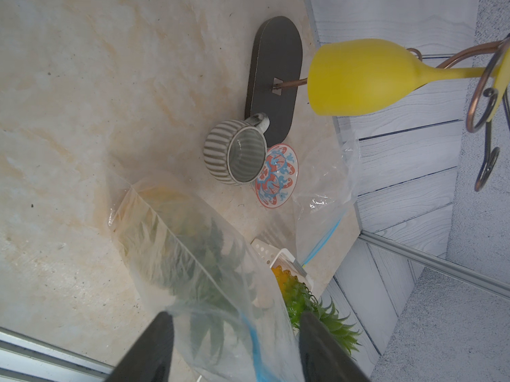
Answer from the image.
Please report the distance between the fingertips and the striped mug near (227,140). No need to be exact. That's about 27 centimeters.
